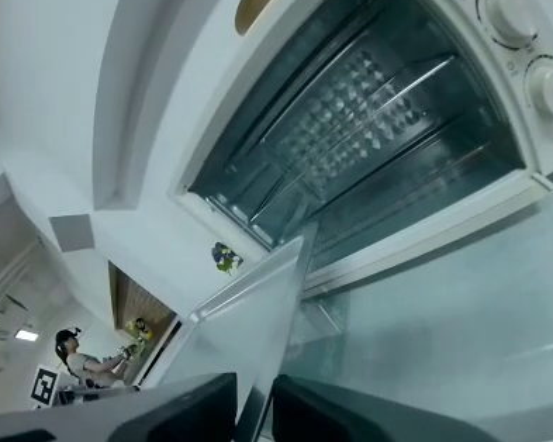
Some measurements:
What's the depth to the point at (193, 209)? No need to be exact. 0.28 meters
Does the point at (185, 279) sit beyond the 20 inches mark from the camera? yes
